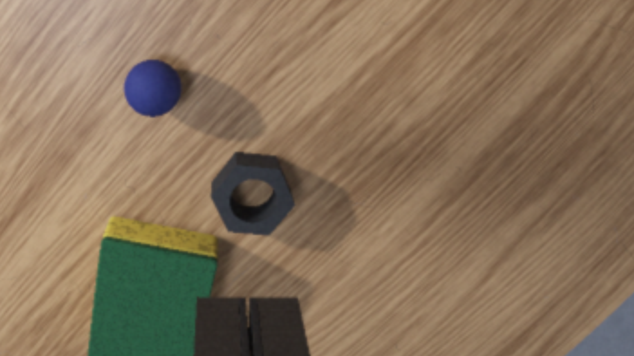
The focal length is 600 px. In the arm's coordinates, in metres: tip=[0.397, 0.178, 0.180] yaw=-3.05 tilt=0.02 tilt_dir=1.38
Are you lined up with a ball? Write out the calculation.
Ball: at (152, 87)
Where the gripper would land: (235, 144)
Gap right in the image ~ -0.041 m
Gap up in the image ~ 0.038 m
Image right, in the arm's axes = (cos(yaw), sin(yaw)) = (cos(-3.05), sin(-3.05)) = (-0.996, -0.091)
Image up, in the arm's axes = (-sin(yaw), cos(yaw)) = (0.091, -0.996)
Move = gap right * image right + gap up * image up = -0.041 * (-0.996, -0.091) + 0.038 * (0.091, -0.996) = (0.044, -0.034) m
New position = tip + move = (0.397, 0.178) + (0.044, -0.034) = (0.441, 0.144) m
Distance to move = sqrt(0.044**2 + (-0.034)**2) = 0.056 m
Lined up (within 0.02 m)? 0.056 >= 0.02, so no
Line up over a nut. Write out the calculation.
Nut: at (251, 214)
Where the gripper would land: (235, 144)
Gap right in the image ~ 0.010 m
Gap up in the image ~ -0.036 m
Image right, in the arm's axes = (cos(yaw), sin(yaw)) = (cos(-3.05), sin(-3.05)) = (-0.996, -0.091)
Image up, in the arm's axes = (-sin(yaw), cos(yaw)) = (0.091, -0.996)
Move = gap right * image right + gap up * image up = 0.010 * (-0.996, -0.091) + (-0.036) * (0.091, -0.996) = (-0.013, 0.035) m
New position = tip + move = (0.397, 0.178) + (-0.013, 0.035) = (0.384, 0.213) m
Distance to move = sqrt((-0.013)**2 + 0.035**2) = 0.037 m
Lined up to begin with (within 0.02 m)? 0.037 >= 0.02, so no
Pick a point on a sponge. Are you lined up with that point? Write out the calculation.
Sponge: at (149, 302)
Where the gripper would land: (235, 144)
Gap right in the image ~ -0.047 m
Gap up in the image ~ -0.081 m
Image right, in the arm's axes = (cos(yaw), sin(yaw)) = (cos(-3.05), sin(-3.05)) = (-0.996, -0.091)
Image up, in the arm's axes = (-sin(yaw), cos(yaw)) = (0.091, -0.996)
Move = gap right * image right + gap up * image up = -0.047 * (-0.996, -0.091) + (-0.081) * (0.091, -0.996) = (0.039, 0.085) m
New position = tip + move = (0.397, 0.178) + (0.039, 0.085) = (0.436, 0.263) m
Distance to move = sqrt(0.039**2 + 0.085**2) = 0.094 m
Lined up (within 0.02 m)? 0.094 >= 0.02, so no
